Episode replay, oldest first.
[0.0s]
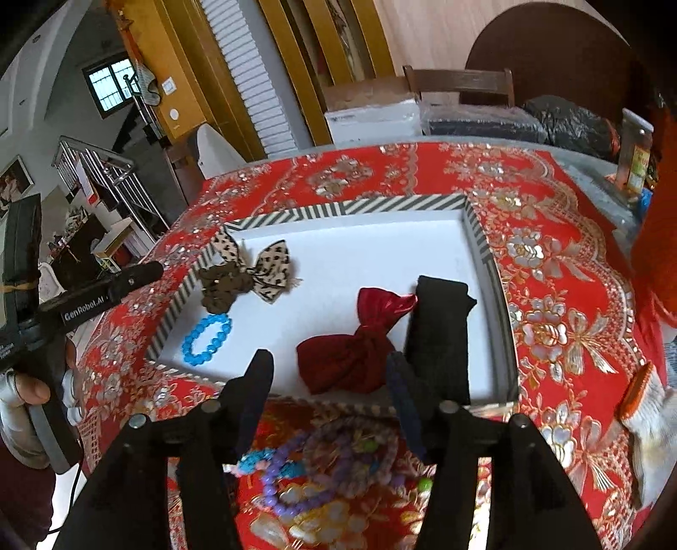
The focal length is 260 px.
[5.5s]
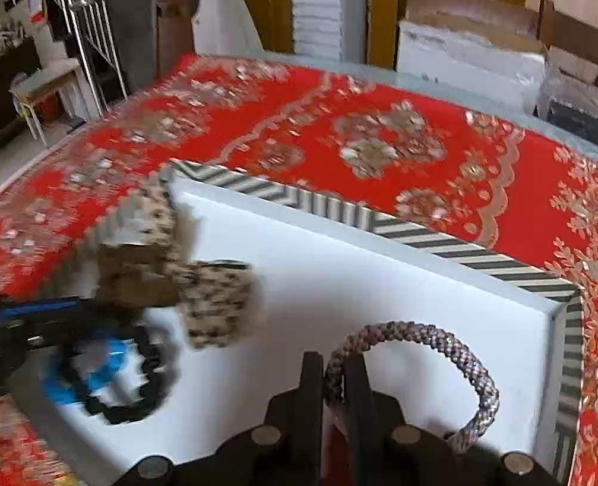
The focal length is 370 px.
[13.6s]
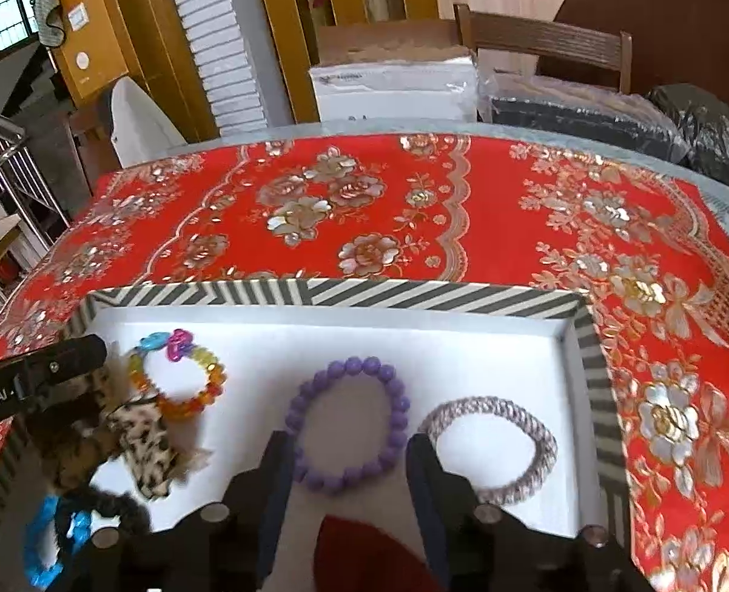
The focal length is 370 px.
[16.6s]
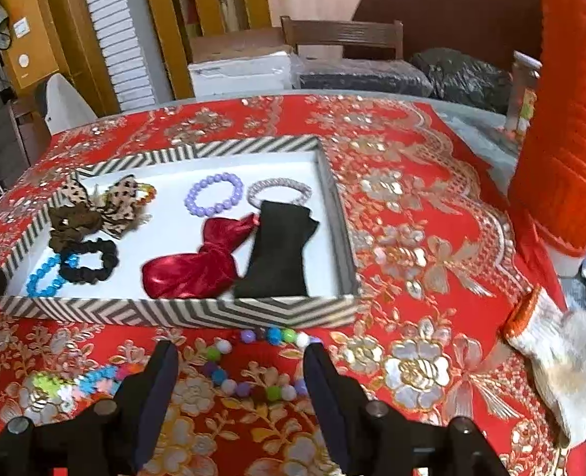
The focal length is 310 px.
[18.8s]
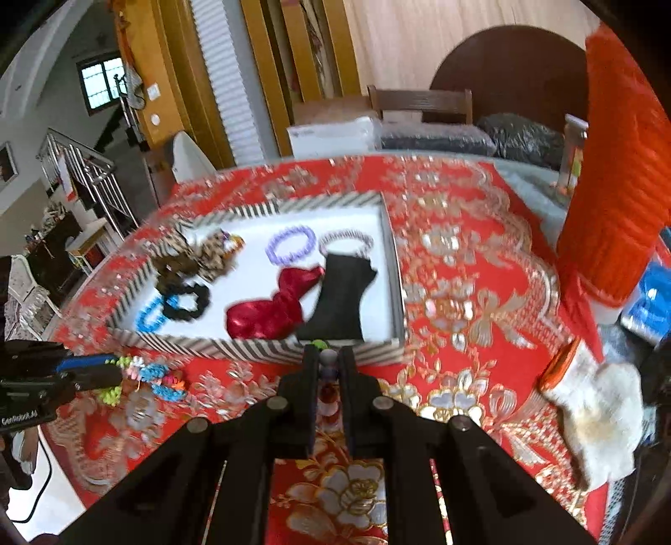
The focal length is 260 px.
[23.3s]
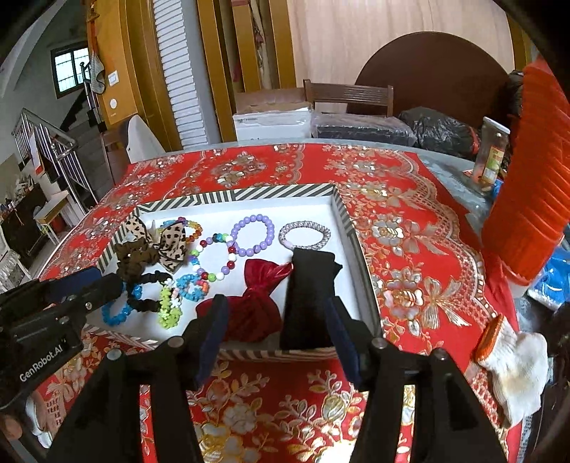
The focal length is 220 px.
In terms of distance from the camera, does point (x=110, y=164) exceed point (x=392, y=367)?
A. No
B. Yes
B.
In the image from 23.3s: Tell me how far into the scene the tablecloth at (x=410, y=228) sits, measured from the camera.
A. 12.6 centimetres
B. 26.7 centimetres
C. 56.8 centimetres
B.
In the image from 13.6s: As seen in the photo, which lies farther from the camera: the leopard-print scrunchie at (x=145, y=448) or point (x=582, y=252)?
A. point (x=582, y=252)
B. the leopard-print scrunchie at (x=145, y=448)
A.
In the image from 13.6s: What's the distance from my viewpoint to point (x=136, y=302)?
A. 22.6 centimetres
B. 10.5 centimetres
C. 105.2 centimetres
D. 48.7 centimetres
A.
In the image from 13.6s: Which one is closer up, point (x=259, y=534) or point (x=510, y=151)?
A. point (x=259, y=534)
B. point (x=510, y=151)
A.
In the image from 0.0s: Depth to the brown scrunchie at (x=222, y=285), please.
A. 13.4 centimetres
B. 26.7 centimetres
B.
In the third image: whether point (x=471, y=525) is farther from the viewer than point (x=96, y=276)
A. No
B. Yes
A.
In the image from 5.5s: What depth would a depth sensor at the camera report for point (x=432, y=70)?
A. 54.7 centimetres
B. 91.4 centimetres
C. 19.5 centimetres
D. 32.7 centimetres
A.
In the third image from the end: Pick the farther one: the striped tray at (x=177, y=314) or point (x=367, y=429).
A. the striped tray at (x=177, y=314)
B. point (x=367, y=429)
A.
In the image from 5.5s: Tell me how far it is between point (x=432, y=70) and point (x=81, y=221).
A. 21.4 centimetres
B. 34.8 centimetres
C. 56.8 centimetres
C.
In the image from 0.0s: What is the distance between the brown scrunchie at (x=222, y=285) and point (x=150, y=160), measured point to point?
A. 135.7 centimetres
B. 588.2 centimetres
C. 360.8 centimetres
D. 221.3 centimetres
C.
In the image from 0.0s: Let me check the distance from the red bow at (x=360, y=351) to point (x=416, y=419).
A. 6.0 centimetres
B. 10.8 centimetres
B.
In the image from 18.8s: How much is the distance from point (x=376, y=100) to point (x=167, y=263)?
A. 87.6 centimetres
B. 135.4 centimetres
A.
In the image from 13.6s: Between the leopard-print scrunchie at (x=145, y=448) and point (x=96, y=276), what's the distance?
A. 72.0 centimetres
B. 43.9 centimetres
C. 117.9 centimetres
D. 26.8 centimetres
D.
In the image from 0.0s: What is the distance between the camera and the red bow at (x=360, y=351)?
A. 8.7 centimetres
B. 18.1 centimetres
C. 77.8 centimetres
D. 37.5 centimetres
B.
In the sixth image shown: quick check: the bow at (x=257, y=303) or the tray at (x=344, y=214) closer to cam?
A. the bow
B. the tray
A.
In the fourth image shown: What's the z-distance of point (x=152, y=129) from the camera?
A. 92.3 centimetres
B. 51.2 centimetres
B.
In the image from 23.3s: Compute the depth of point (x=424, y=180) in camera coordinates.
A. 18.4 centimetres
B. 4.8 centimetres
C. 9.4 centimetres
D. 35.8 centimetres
D.
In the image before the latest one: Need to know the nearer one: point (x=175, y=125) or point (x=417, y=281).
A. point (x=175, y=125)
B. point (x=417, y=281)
B.
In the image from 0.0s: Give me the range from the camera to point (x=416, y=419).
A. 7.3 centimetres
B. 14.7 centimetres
A.
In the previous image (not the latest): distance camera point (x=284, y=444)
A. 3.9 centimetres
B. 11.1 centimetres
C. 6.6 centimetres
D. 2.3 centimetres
C.
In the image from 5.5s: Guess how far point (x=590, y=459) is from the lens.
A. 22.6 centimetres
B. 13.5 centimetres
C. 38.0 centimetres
B.
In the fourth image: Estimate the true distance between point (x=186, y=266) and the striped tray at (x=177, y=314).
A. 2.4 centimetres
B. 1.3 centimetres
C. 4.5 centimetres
C.
